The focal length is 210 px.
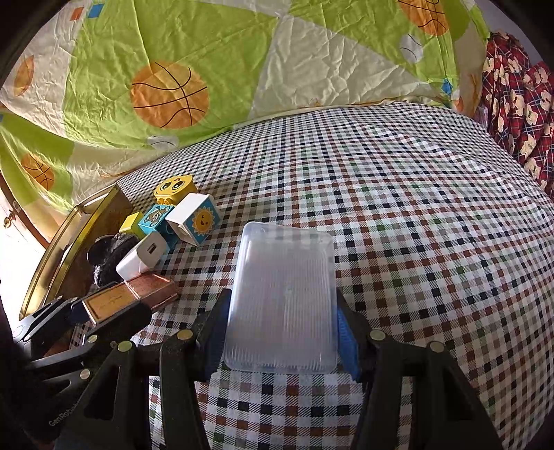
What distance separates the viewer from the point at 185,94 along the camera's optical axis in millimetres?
293

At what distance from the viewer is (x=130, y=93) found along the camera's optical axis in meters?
0.259

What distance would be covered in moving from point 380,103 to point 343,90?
81 millimetres

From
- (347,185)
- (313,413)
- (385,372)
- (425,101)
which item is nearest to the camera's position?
(385,372)

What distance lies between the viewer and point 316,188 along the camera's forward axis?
0.201 metres

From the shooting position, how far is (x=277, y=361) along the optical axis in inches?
3.35

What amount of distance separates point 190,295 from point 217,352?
0.083 m

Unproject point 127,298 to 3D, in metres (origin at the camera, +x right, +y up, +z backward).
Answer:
(-0.106, -0.042, -0.117)

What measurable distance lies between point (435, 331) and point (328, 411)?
0.251 ft

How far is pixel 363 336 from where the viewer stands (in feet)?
0.243

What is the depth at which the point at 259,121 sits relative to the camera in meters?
0.371

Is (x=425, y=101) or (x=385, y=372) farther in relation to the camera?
(x=425, y=101)

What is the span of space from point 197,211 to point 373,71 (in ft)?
1.304

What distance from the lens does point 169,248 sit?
0.630 ft

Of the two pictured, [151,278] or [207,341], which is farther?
[151,278]

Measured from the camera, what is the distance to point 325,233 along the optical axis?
0.389 ft

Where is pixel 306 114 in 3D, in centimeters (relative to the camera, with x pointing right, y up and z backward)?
(5.1, 23.6, -35.5)
